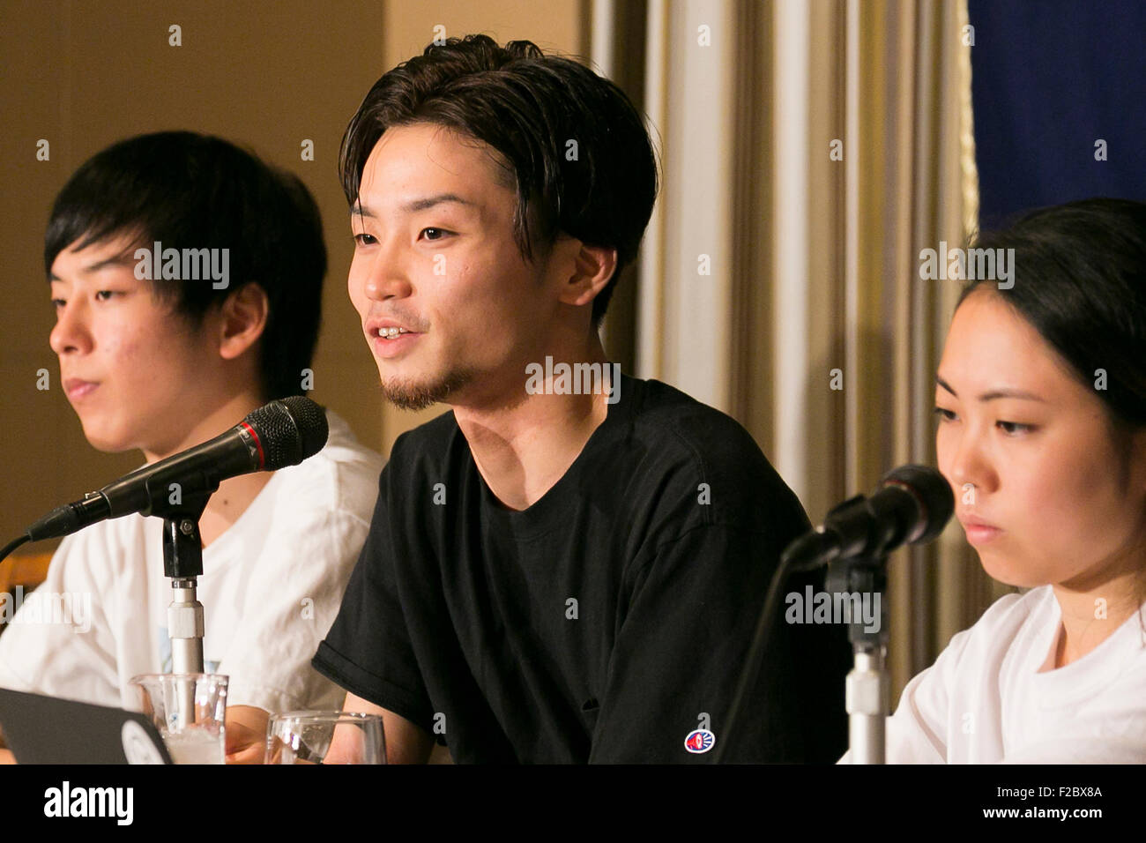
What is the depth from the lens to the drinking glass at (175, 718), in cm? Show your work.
Edge pixels: (133, 684), (228, 684)
Real span parallel to the image plane: about 7.8 cm
Span in pixels = 228 - 133 = 95 px
Focal length: about 1260 px
Distance from the camera = focal length * real span / span in pixels = 1260 * 7.8 / 95 = 103.5 cm
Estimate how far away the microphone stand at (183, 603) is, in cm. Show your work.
Edge pixels: (196, 479), (180, 726)
Real span parallel to the image plane: about 21.6 cm
Span in pixels = sqrt((196 - 180)^2 + (726 - 479)^2) = 248 px
Distance from the camera = focal length * real span / span in pixels = 1260 * 21.6 / 248 = 109.7 cm
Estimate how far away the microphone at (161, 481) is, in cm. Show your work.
Edge pixels: (28, 529), (326, 420)
Real span parallel to the image plane: about 27.9 cm
Span in pixels = sqrt((326 - 28)^2 + (529 - 420)^2) = 317 px
Distance from the camera = focal length * real span / span in pixels = 1260 * 27.9 / 317 = 110.9 cm
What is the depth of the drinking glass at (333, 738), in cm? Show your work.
Edge pixels: (266, 737), (384, 737)
Real span parallel to the image plane: about 9.5 cm
Span in pixels = 384 - 266 = 118 px
Distance from the camera = focal length * real span / span in pixels = 1260 * 9.5 / 118 = 101.4 cm
